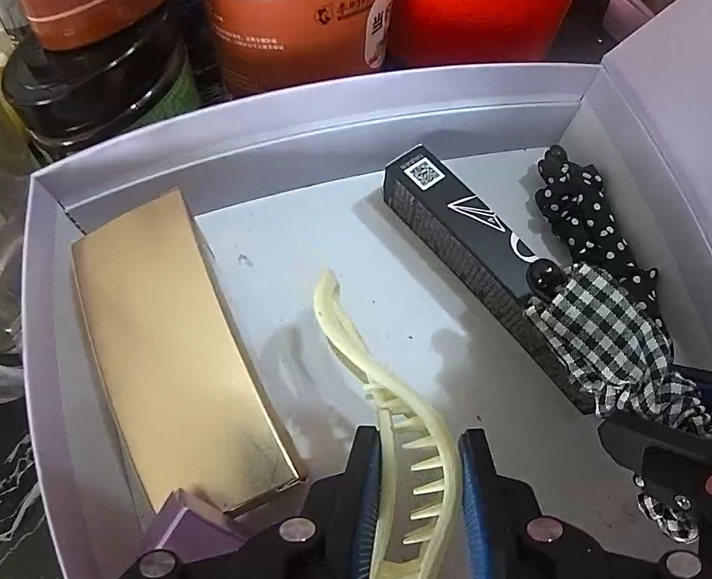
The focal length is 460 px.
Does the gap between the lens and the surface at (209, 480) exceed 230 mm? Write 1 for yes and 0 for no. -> 0
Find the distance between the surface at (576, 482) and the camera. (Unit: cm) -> 14.8 cm
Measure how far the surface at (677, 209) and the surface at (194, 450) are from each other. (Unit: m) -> 0.177 m
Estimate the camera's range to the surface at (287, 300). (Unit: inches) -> 6.7 in
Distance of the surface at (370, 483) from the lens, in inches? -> 3.7 in
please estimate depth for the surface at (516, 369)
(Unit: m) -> 0.164 m
